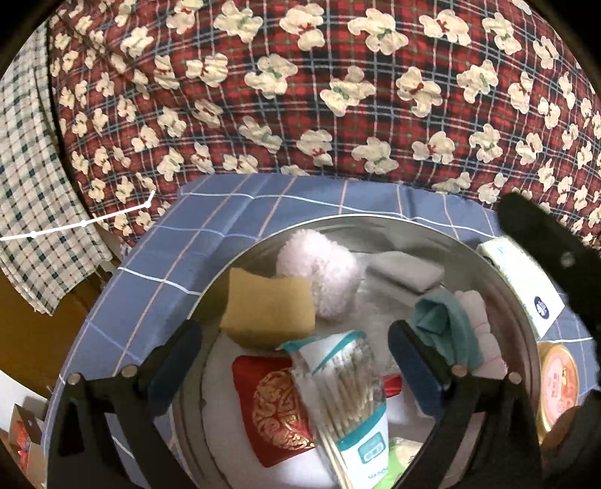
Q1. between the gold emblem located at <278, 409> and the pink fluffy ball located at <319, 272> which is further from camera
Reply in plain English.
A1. The pink fluffy ball is further.

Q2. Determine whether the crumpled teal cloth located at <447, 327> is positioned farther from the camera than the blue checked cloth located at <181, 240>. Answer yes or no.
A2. no

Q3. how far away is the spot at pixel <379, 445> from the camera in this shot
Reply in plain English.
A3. Its depth is about 8.6 centimeters.

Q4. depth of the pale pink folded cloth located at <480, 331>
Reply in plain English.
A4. Looks like 12.3 centimeters.

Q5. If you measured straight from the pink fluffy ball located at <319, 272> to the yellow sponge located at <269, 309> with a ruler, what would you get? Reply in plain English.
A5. I'd say 4.2 centimeters.

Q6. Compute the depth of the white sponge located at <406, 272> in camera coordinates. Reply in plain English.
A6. I'd say 17.6 centimeters.

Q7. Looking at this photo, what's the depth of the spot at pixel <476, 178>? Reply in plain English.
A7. 29.3 centimeters or so.

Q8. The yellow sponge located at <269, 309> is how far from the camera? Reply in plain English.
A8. The camera is 13.6 centimeters from the yellow sponge located at <269, 309>.

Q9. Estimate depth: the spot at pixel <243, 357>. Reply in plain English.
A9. I'd say 14.3 centimeters.

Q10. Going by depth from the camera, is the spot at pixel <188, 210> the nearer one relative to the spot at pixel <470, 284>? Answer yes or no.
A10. no

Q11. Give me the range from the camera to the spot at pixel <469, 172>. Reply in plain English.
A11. I'd estimate 29.0 centimeters.

